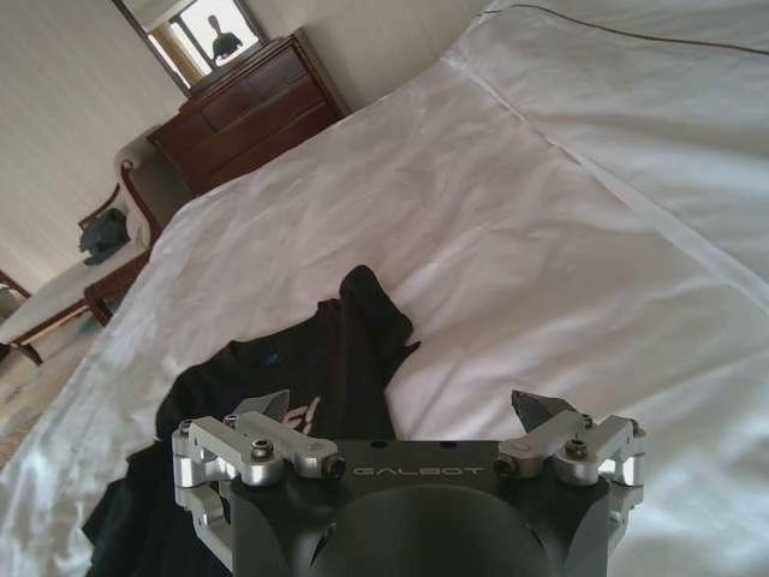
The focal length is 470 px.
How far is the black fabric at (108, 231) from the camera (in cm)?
336.1
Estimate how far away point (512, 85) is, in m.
0.840
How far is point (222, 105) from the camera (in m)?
2.927
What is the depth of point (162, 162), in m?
3.238
